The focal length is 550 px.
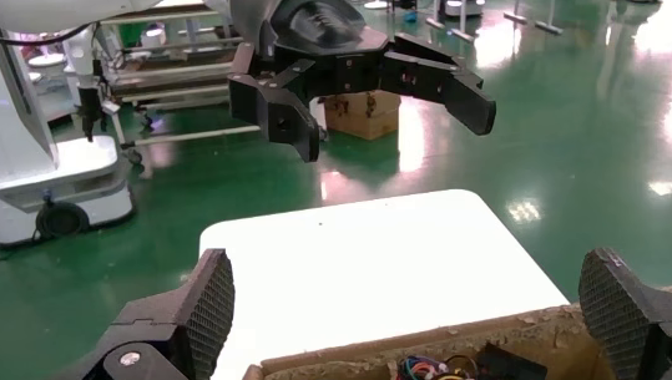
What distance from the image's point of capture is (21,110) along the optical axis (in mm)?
2291

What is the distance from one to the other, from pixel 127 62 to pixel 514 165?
229.8 cm

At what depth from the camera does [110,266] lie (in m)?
2.314

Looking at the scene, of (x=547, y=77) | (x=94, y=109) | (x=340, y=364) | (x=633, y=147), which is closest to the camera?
(x=340, y=364)

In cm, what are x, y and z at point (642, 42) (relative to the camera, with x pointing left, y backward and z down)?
(-268.0, -467.5, -128.4)

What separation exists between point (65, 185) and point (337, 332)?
1.985 meters

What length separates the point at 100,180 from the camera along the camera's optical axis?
2486 millimetres

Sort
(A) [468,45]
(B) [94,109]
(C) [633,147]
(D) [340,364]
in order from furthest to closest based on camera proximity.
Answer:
(A) [468,45] > (C) [633,147] > (B) [94,109] > (D) [340,364]

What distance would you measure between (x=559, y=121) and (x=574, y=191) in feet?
2.925

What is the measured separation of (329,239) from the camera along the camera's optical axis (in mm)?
1050

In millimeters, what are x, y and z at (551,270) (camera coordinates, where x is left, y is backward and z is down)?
(-851, -2073, 319)

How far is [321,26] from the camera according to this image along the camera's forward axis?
366 mm

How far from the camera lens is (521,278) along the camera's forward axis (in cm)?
89.8

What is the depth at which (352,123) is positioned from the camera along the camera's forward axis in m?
3.299

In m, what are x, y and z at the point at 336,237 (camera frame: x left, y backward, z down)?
(-0.002, -1.055, 0.093)

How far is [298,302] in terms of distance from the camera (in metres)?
0.887

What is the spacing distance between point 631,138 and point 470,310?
2.740 meters

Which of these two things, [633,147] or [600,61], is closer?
[633,147]

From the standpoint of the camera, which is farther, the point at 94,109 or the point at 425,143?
the point at 425,143

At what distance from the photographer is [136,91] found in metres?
3.170

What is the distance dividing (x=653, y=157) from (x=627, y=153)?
5.22 inches

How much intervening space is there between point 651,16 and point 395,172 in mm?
4189

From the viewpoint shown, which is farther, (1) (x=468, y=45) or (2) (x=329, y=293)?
(1) (x=468, y=45)
